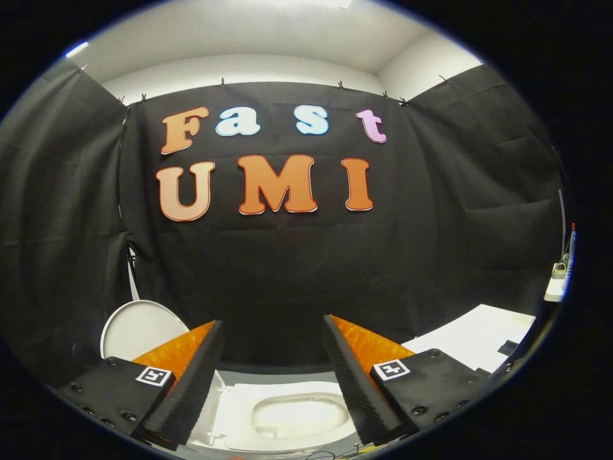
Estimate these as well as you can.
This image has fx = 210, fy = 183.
(1) Of the black cloth wall seen at [272, 268] and the surface at [443, 229], which is a longer way from the camera? Answer in a sentence.
Solution: The surface at [443, 229] is the more distant one.
(2) How far away does the surface at [285, 129] sit from the point where this was shot? Roughly is fine. Tell me briefly.
Solution: Roughly 97 cm.
(3) Do you think the surface at [408, 191] or the surface at [251, 259] is closer to the camera? Answer in a sentence.
Solution: The nearer one is the surface at [251, 259].
(4) whats closer to the camera the surface at [293, 347] or the surface at [149, 287]
Tell me briefly.
Solution: The surface at [149, 287], I think.
(5) If I'm looking through this camera, how far away is the surface at [349, 184]? Roughly is fine. Answer in a sentence.
Solution: The depth is 105 cm.
(6) How much distance lies between the black cloth wall seen at [272, 268] and the surface at [285, 129], point to point? Roughly is fine. Tell me briefly.
Solution: Close to 82 cm.
(7) The surface at [408, 191] from the surface at [251, 259], distance? Roughly is fine. Tell me briefly.
Solution: Looks like 99 cm.
